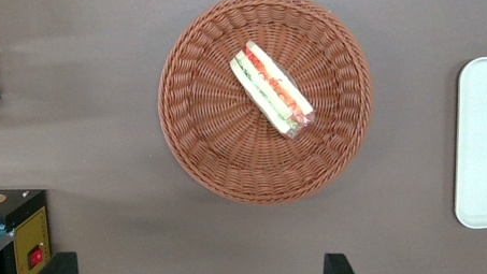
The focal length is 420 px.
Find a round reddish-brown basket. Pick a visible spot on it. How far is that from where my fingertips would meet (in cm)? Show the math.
Where the fingertips would meet: at (204, 259), depth: about 16.3 cm
Round reddish-brown basket: at (218, 135), depth: about 62.3 cm
Forward = object depth - fingertip depth = 62.3 - 16.3 = 46.0 cm
Right of the fingertips: about -1.2 cm
Down from the fingertips: about -3.8 cm
Distance = sqrt(forward^2 + right^2 + down^2) = sqrt(46.0^2 + (-1.2)^2 + (-3.8)^2) = 46.2 cm
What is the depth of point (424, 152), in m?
0.64
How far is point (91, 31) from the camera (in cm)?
61.5
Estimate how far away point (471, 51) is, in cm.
61.2
